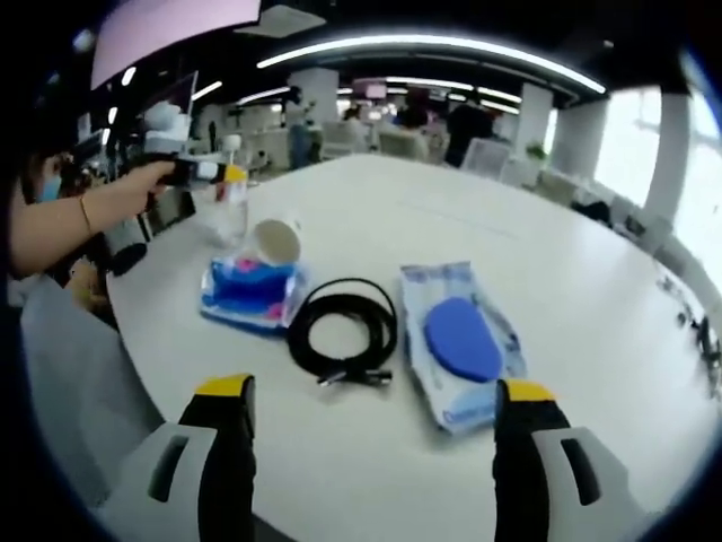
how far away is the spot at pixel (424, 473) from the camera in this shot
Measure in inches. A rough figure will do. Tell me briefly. The depth is 5 inches.
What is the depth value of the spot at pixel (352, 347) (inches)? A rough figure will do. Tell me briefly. Roughly 9 inches from the viewpoint.
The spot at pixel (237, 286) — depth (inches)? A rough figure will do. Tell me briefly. I'd estimate 10 inches.
